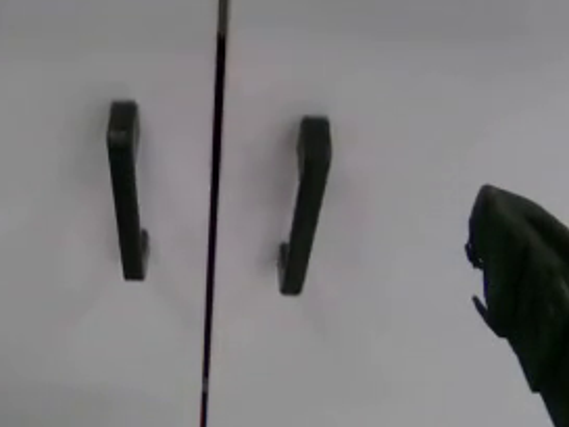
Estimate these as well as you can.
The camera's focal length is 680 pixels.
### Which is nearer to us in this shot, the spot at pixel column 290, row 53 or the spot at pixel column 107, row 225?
The spot at pixel column 290, row 53.

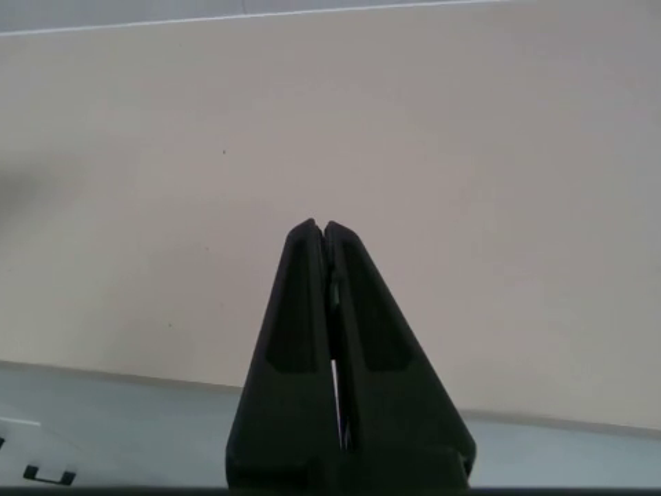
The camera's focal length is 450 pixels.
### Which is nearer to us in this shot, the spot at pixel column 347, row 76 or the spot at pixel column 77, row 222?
The spot at pixel column 77, row 222.

